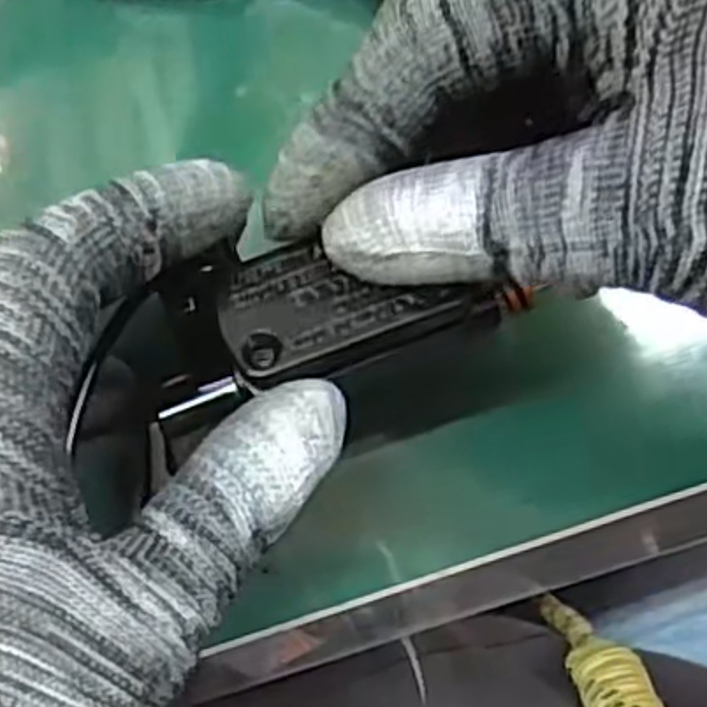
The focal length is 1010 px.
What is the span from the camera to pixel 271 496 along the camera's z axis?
19.0 cm

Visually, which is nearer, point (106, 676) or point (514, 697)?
point (106, 676)

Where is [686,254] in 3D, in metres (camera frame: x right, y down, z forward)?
(0.052, -0.015, 0.167)

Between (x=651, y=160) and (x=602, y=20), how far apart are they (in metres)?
0.03

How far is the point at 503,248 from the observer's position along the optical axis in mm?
184

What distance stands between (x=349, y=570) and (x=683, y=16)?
0.15 m

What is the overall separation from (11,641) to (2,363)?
0.05m

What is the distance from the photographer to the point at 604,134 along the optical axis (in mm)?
173

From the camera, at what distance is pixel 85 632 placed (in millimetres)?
166

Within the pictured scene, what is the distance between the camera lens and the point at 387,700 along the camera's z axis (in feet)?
0.91

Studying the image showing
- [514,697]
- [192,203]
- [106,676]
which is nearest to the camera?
[106,676]

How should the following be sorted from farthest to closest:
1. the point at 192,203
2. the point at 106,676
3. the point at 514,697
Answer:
the point at 514,697 > the point at 192,203 > the point at 106,676

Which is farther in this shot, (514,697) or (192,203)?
(514,697)

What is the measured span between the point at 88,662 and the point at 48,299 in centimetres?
6.3

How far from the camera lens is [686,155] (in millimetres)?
163

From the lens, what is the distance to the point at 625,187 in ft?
0.55

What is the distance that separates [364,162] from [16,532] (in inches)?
3.75

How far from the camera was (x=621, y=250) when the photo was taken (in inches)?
6.78

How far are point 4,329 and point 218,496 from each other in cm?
4.9

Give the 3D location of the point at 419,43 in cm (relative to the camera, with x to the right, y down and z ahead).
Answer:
(1.1, -5.4, 18.7)

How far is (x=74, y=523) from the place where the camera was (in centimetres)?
17.8

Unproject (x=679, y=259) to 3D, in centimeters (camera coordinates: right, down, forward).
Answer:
(5.1, -1.4, 16.8)
